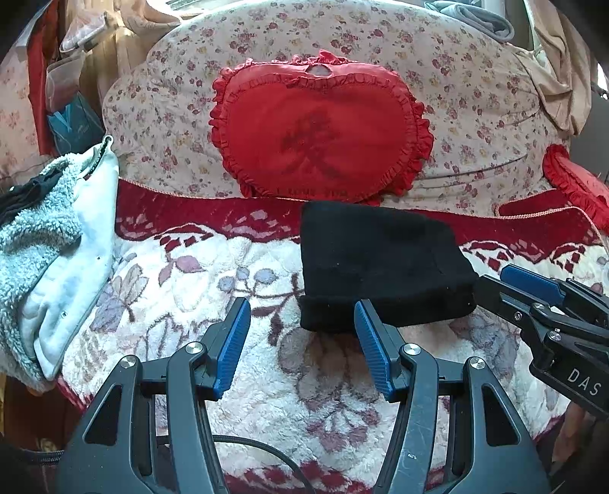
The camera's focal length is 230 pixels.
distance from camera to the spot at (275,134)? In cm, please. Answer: 37.2 cm or so.
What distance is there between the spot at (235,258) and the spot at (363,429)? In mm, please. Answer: My estimate is 252 mm.
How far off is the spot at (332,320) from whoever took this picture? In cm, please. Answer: 20.4 cm, roughly.
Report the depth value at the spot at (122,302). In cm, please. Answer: The camera is 25.8 cm from the spot at (122,302).
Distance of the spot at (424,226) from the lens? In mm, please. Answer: About 268 mm.
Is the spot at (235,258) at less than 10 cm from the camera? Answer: No
